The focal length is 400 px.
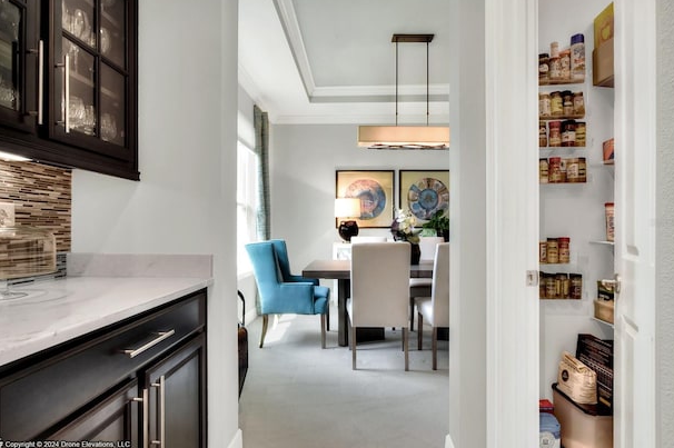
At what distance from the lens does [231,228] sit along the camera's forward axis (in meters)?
1.94

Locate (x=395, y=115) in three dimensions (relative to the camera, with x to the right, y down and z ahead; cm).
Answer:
(86, -160, 586)

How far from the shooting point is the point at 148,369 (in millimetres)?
1246

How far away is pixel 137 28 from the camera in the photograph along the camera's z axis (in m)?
1.77

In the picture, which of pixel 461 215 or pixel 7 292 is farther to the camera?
pixel 461 215

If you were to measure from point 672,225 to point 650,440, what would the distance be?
56cm

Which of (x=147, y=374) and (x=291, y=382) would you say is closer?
(x=147, y=374)

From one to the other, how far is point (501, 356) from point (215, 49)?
1.76m

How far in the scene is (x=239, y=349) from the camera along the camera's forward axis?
8.81ft

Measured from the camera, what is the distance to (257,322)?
4.83 m

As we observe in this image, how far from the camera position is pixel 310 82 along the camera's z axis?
4.99 meters

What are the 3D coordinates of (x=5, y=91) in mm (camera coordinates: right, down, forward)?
(-984, -392, 1175)

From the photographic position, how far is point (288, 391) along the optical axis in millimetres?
2737

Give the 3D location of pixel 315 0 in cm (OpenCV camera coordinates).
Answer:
(-17, -175, 312)

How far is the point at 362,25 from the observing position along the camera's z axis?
3.54 metres

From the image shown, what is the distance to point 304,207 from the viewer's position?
230 inches

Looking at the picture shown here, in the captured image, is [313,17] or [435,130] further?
[435,130]

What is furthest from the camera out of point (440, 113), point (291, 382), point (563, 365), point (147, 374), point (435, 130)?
point (440, 113)

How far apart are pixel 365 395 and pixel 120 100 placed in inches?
88.5

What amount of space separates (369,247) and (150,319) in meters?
2.07

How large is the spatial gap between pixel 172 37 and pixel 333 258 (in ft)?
13.7

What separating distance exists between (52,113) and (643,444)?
1.83m

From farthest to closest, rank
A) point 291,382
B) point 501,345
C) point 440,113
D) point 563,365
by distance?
point 440,113
point 291,382
point 563,365
point 501,345
